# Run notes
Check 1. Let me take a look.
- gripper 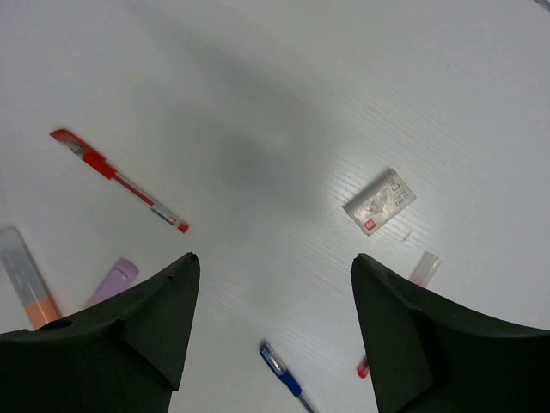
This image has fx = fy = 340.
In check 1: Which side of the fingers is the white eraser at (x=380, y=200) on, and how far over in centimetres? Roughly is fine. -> Centering the tool tip on the white eraser at (x=380, y=200) calls for a sideways translation of 9 cm to the right.
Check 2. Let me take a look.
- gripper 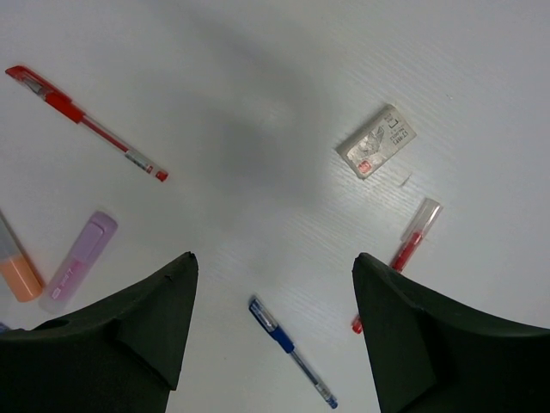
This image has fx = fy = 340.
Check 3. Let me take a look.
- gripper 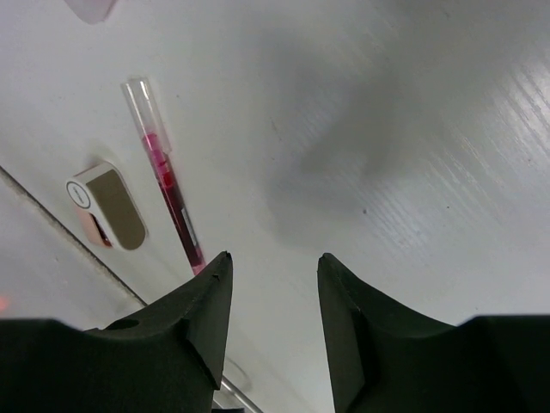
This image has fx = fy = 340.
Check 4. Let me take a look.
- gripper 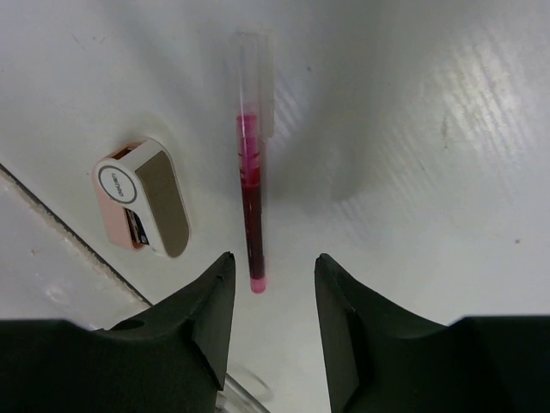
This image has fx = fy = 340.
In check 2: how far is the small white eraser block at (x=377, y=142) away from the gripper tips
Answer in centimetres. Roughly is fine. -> The small white eraser block at (x=377, y=142) is located 16 cm from the end effector's fingertips.
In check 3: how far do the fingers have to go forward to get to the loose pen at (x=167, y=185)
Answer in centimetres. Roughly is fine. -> Depth-wise, along the approach, the loose pen at (x=167, y=185) lies in front of the fingers by 7 cm.
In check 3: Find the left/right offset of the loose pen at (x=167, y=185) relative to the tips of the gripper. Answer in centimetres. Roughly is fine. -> The lateral shift required before the jaws line up with the loose pen at (x=167, y=185) is 7 cm to the left.
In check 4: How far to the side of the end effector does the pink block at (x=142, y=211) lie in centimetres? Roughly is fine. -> The sideways correction needed to align the end effector with the pink block at (x=142, y=211) is 6 cm to the left.
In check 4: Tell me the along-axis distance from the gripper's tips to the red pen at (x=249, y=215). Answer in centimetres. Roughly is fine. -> The fingertips would come level with the red pen at (x=249, y=215) after a forward move of 3 cm.
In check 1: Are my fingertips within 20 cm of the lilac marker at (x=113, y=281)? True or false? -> false
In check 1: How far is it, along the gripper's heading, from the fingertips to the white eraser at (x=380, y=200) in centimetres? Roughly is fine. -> Depth-wise, along the approach, the white eraser at (x=380, y=200) lies in front of the fingers by 12 cm.
